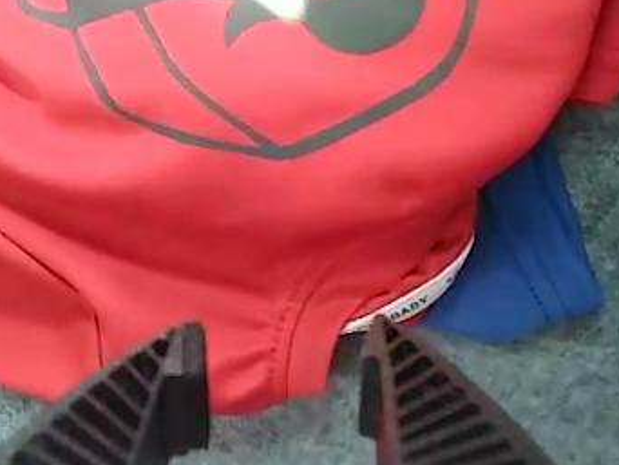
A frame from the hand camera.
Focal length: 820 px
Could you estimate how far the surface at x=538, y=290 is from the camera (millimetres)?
257mm from the camera.

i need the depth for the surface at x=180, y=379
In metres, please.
0.118m from the camera.

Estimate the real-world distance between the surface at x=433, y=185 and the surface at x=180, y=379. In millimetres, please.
Approximately 119mm.

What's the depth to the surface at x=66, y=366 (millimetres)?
About 267mm from the camera.

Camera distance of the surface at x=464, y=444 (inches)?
It's 3.9in away.

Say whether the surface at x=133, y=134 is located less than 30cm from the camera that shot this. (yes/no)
yes

